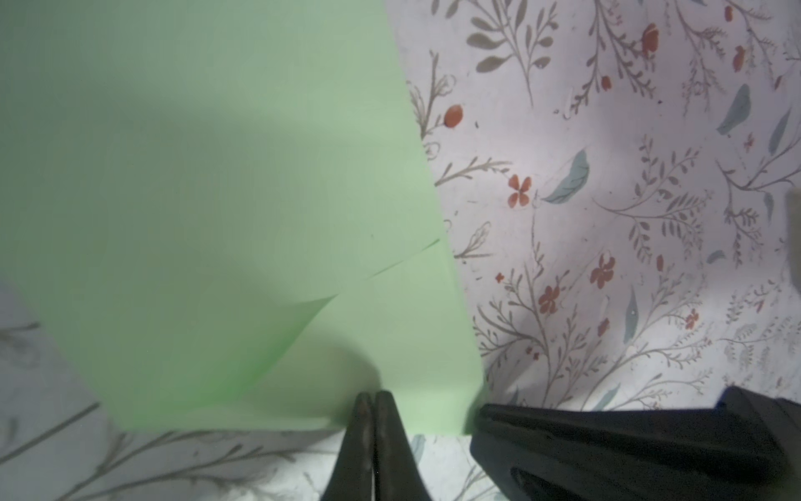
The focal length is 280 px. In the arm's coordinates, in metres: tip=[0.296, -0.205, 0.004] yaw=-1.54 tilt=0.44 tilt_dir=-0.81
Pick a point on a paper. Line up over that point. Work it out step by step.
Paper: at (226, 258)
Where the gripper would land: (370, 401)
Offset right in the picture: about -0.040 m
Offset up in the picture: about 0.051 m
Picture right, in the arm's axes = (cos(yaw), sin(yaw)) = (cos(-1.54), sin(-1.54)) = (0.031, -1.000)
Picture up, in the arm's axes = (-sin(yaw), cos(yaw)) = (1.000, 0.031)
Move = offset right * picture right + offset up * picture up = -0.040 * (0.031, -1.000) + 0.051 * (1.000, 0.031) = (0.050, 0.042) m
New position = tip + move = (0.296, -0.205) + (0.050, 0.042) = (0.346, -0.163) m
Length of the move = sqrt(0.050^2 + 0.042^2) = 0.065 m
Lined up to begin with (within 0.02 m)? 0.065 >= 0.02, so no
